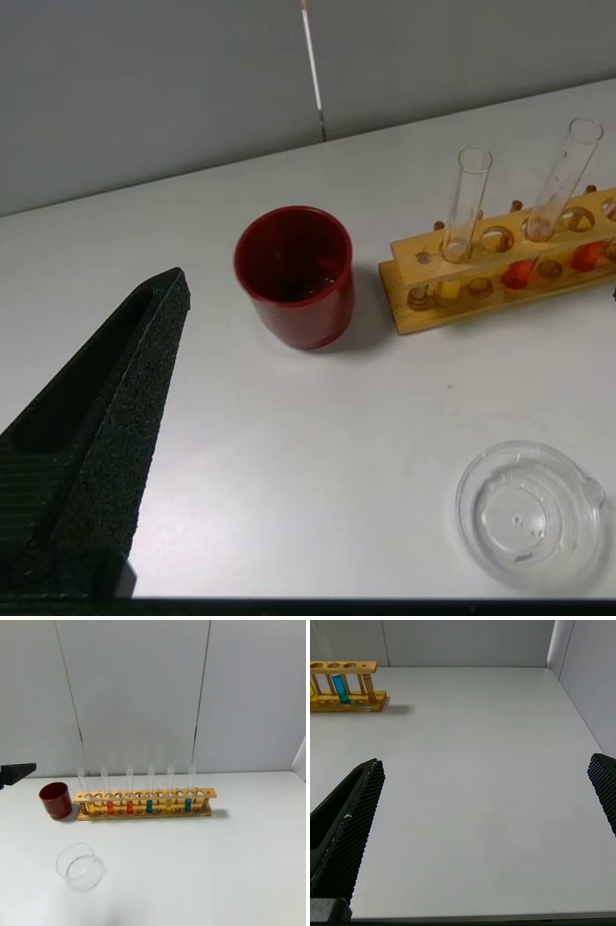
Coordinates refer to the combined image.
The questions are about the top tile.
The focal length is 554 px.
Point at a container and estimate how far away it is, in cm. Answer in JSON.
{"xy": [528, 514], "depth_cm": 37.8}
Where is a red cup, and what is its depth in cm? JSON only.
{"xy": [294, 264], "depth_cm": 44.4}
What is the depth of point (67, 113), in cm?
45.2
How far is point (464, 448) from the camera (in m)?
0.400
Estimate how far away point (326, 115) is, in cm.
52.0
